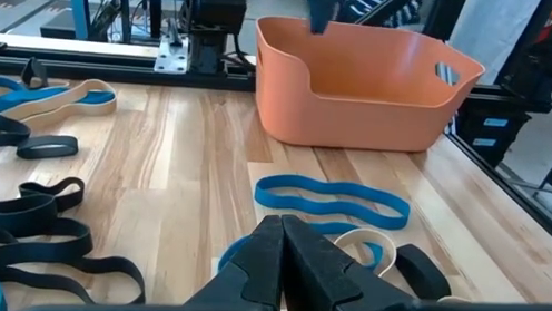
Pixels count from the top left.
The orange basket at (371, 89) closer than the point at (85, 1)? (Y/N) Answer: Y
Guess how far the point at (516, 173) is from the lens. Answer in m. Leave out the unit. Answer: 2.196
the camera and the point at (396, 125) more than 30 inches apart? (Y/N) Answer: N
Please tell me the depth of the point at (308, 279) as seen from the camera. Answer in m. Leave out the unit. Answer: 0.072
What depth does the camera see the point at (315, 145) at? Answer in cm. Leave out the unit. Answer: 46.8
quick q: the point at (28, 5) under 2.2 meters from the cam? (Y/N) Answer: N
